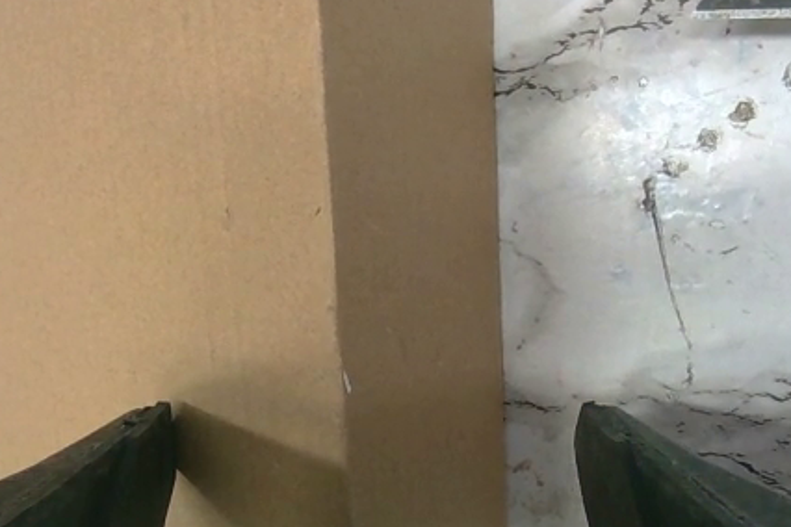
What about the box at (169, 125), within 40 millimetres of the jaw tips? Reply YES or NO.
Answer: NO
